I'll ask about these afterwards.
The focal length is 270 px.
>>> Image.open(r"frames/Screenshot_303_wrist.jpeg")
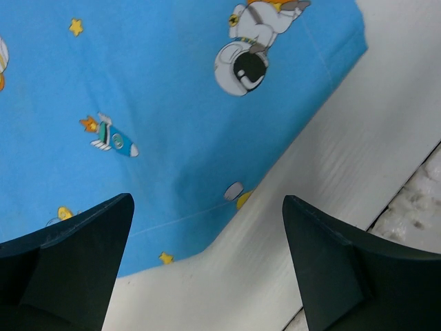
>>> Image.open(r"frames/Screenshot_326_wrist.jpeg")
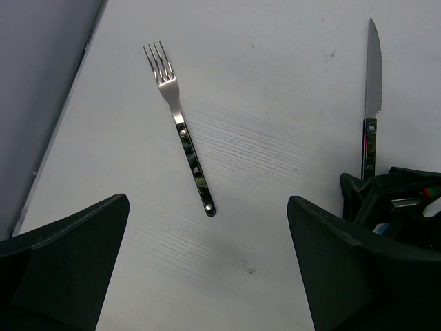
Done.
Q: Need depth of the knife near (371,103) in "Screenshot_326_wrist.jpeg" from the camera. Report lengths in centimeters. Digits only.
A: 31.3
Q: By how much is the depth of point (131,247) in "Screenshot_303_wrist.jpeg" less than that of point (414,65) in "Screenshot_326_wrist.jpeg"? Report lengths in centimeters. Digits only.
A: 9.0
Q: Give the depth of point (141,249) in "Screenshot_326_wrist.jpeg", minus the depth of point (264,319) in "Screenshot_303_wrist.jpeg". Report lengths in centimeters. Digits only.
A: 11.4
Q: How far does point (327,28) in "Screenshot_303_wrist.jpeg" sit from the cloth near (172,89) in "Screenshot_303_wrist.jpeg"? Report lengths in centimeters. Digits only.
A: 10.9
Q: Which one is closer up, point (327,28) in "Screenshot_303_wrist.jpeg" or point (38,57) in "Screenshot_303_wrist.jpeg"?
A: point (327,28) in "Screenshot_303_wrist.jpeg"
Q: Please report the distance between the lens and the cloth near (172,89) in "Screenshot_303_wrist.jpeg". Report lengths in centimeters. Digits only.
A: 19.4
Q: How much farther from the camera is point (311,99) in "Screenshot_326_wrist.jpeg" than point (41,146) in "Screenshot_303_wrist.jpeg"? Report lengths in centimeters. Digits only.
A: 9.5
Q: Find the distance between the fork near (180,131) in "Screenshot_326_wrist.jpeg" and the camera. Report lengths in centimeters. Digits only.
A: 31.6
